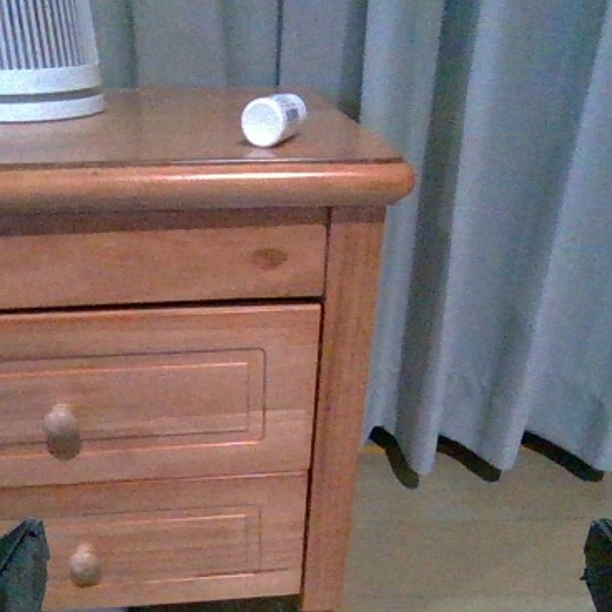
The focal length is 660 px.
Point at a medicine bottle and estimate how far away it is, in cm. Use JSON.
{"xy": [273, 120], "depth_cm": 42.8}
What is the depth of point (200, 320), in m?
0.46
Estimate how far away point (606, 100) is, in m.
0.69
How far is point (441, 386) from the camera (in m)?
0.85
